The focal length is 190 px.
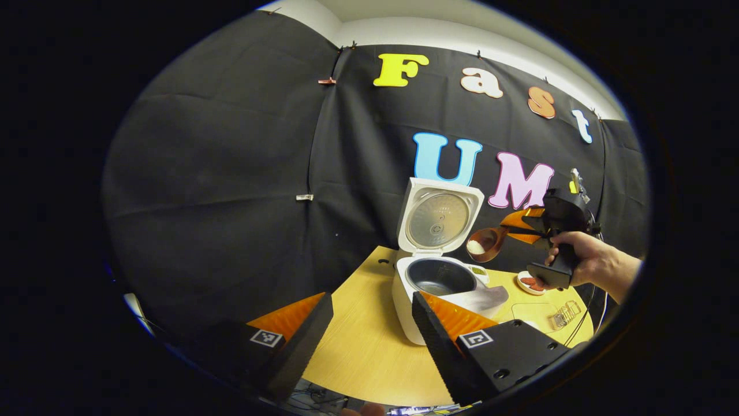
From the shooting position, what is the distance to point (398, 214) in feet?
2.999

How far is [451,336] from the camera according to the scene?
71mm

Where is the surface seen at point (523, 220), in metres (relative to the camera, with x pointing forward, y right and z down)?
(0.275, 0.304, 0.016)

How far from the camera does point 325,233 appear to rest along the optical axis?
100.2cm

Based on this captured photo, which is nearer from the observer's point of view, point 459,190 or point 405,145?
point 459,190

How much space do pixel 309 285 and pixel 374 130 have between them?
3.489 feet

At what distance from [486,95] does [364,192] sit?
893 millimetres

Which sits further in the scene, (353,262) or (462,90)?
(353,262)

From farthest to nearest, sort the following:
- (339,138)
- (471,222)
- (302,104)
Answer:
(339,138) > (302,104) > (471,222)

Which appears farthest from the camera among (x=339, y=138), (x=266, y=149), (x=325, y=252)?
(x=325, y=252)

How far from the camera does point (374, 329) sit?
39.6 centimetres

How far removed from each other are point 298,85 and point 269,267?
99.6 cm

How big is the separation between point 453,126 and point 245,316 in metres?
1.419

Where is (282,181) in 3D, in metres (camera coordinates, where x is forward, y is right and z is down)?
(0.741, -0.395, -0.161)

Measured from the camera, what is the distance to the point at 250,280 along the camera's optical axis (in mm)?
631

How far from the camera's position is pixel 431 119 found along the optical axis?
748 millimetres

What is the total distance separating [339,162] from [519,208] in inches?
38.00

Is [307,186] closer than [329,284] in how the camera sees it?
Yes

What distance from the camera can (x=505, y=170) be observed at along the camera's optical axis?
68.9cm

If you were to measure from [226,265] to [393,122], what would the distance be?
1.022 m

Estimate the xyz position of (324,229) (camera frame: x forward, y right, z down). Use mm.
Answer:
(993, -259, 100)

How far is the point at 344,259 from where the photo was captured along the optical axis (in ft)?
3.453

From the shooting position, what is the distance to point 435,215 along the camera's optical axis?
0.501 metres
